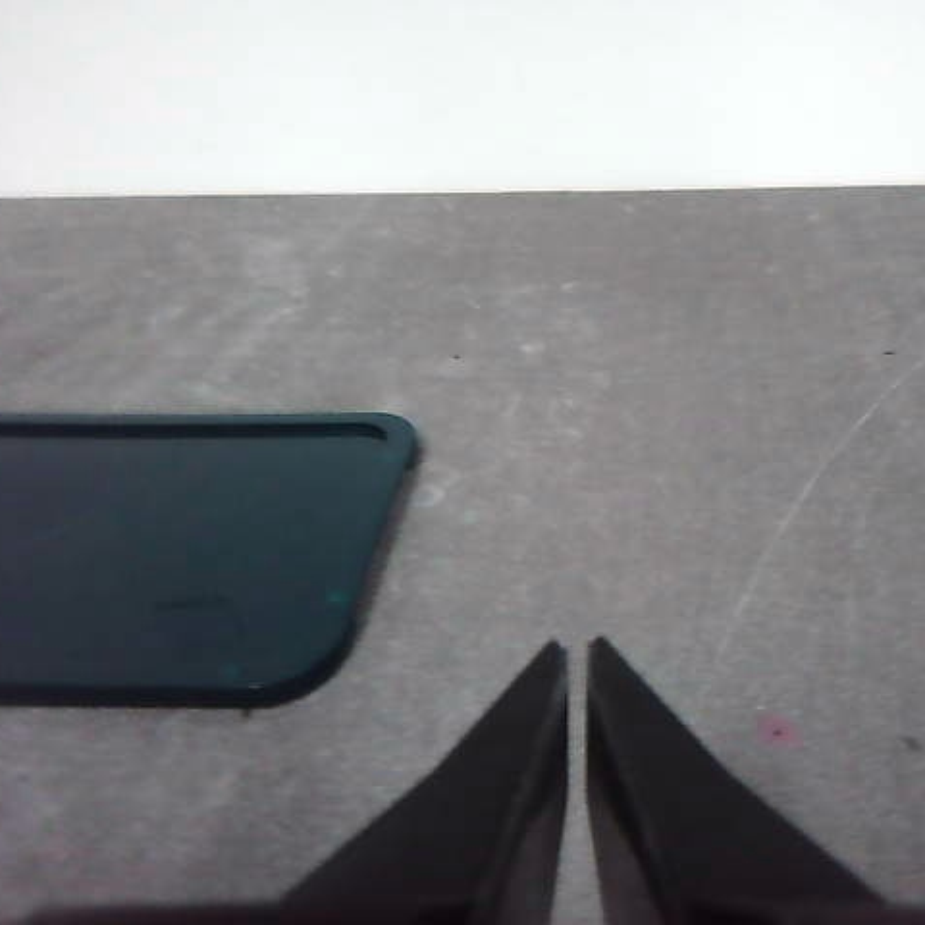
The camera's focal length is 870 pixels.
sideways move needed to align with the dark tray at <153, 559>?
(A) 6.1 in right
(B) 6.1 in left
(B) 6.1 in left

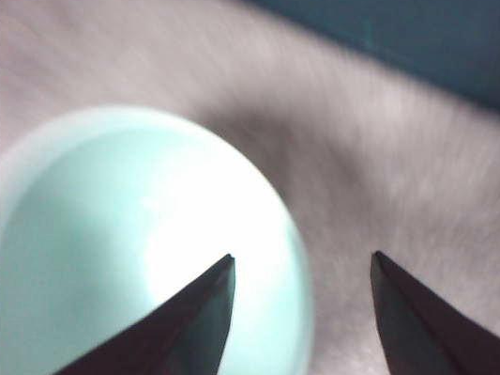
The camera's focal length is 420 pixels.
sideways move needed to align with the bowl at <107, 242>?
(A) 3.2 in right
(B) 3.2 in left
(B) 3.2 in left

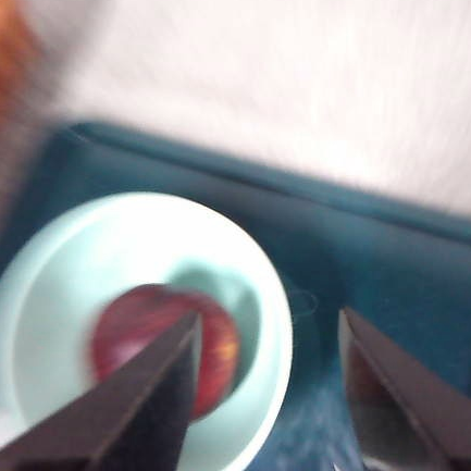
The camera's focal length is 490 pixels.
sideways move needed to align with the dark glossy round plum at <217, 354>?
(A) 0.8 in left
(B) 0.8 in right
(A) 0.8 in left

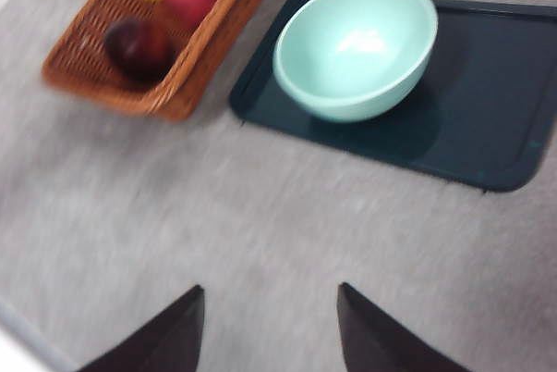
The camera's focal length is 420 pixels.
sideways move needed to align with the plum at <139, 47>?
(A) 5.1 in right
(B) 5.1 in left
(B) 5.1 in left

